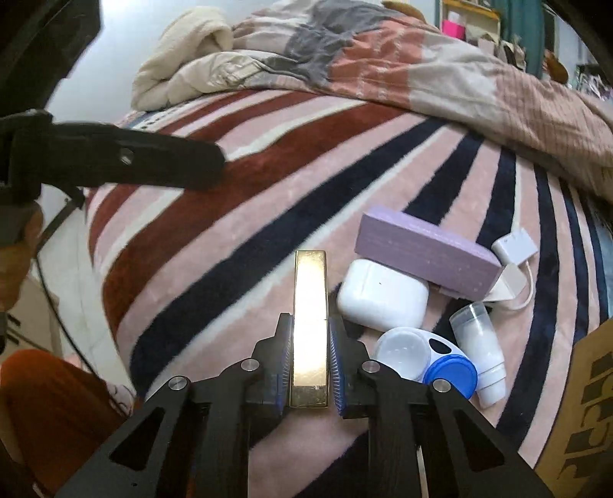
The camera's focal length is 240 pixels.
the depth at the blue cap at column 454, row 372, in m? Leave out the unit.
0.089
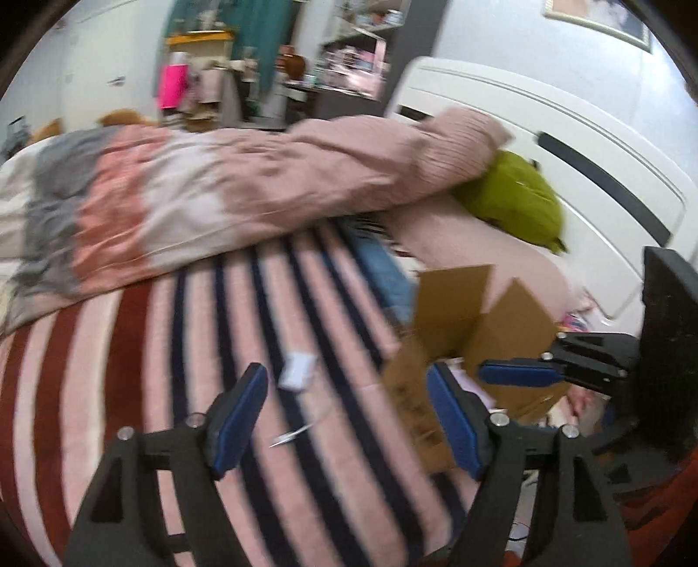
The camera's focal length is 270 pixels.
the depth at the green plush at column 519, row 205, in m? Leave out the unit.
0.540
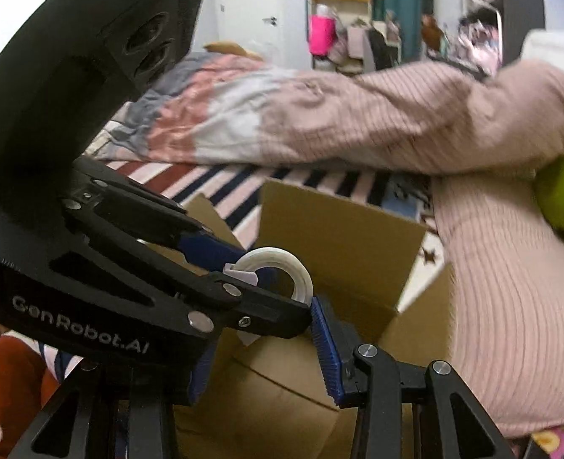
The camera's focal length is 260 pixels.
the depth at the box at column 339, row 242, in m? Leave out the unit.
0.188
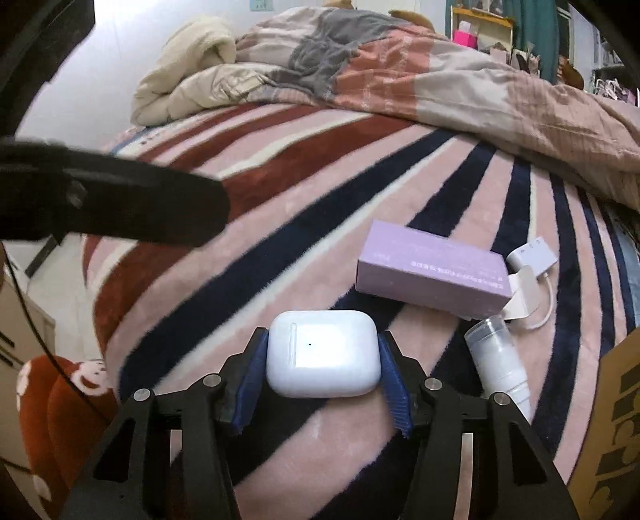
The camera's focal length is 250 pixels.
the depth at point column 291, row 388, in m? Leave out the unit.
0.092
